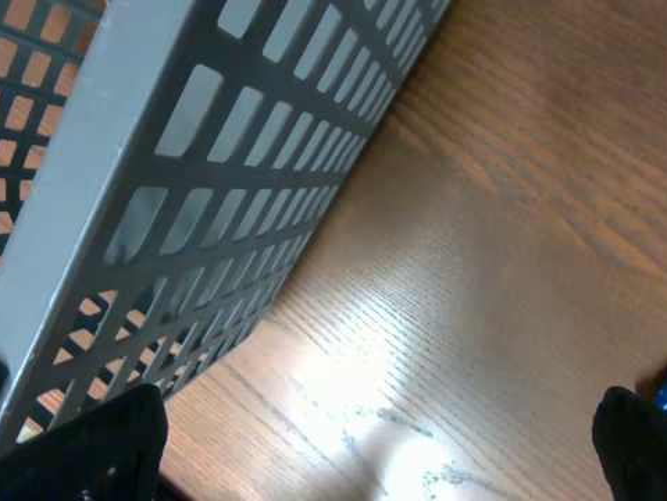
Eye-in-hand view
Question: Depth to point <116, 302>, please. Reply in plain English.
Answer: Close to 14.2 cm.

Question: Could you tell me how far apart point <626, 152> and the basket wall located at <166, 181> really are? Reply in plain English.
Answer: approx 29.2 cm

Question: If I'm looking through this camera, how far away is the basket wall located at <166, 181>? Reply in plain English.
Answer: Maybe 12.4 cm.

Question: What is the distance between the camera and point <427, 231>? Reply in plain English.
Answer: Looks like 33.6 cm.

